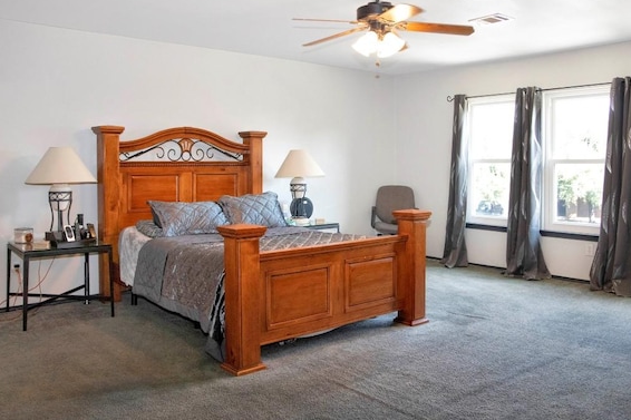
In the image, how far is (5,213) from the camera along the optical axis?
481cm

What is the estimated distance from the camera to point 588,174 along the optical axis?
593cm

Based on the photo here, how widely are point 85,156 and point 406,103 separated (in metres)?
4.16

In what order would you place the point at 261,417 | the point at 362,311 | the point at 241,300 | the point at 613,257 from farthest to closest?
the point at 613,257, the point at 362,311, the point at 241,300, the point at 261,417

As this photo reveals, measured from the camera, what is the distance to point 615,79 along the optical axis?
212 inches

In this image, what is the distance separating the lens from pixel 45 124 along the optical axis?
4.98 metres

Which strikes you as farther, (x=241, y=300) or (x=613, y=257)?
(x=613, y=257)

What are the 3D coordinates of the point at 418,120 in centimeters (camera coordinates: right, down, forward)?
(135, -117, 744)

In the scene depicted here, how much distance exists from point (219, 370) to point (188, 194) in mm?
2551

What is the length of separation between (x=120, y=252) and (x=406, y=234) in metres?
2.56

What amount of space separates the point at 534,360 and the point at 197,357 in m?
2.14

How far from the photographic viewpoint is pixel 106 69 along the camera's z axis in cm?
527

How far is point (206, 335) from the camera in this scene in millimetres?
3878

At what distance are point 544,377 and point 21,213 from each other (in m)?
4.23

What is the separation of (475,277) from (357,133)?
2406mm

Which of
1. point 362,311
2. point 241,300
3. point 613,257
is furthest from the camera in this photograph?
point 613,257

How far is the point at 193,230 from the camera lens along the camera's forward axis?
16.4 feet

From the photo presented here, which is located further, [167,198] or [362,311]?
[167,198]

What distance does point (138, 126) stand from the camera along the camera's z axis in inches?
216

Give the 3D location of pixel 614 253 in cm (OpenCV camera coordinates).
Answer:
(290, 42, 547)

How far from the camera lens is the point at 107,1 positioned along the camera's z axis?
13.8 ft

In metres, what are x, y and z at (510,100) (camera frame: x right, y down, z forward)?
(2.24, -1.26, 6.51)

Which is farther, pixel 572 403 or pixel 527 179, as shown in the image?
pixel 527 179
